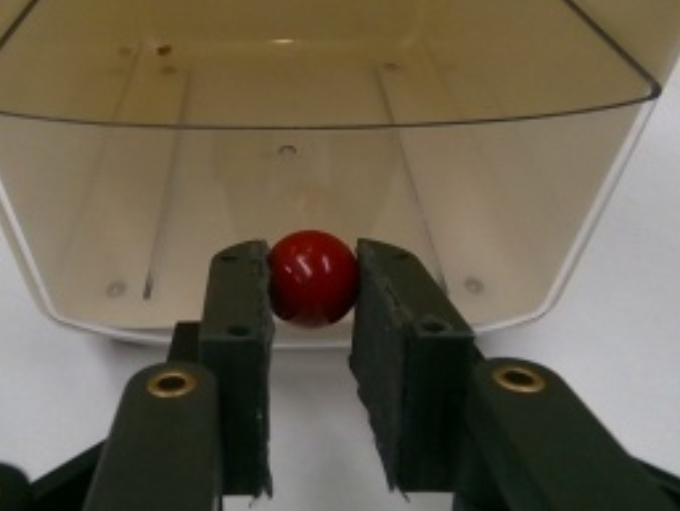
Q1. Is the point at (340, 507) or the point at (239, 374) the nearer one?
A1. The point at (239, 374).

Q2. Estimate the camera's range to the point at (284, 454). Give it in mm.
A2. 138 millimeters.

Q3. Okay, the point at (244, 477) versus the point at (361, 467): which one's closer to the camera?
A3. The point at (244, 477).

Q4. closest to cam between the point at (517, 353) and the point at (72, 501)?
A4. The point at (72, 501).

